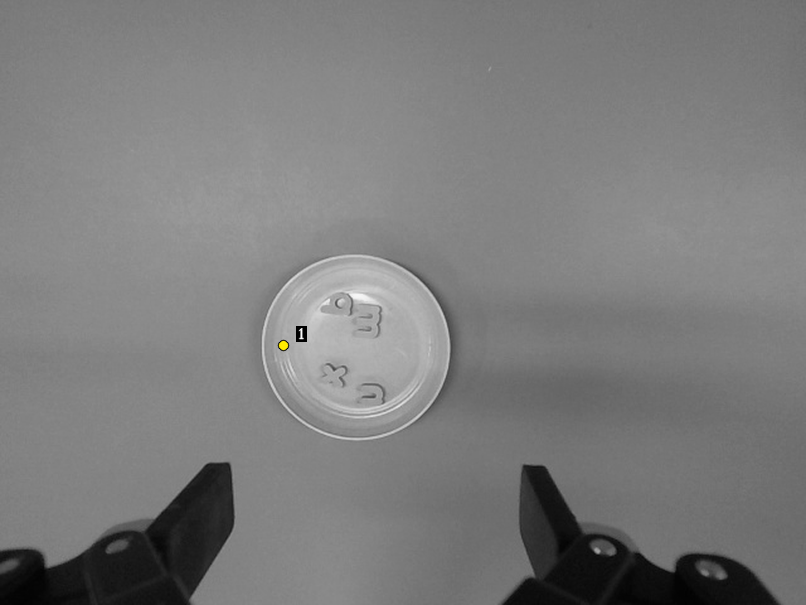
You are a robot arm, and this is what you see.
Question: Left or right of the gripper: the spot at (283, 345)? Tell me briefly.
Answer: Confirmed: left.

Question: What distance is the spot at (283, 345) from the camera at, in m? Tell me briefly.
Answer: It's 0.533 m away.

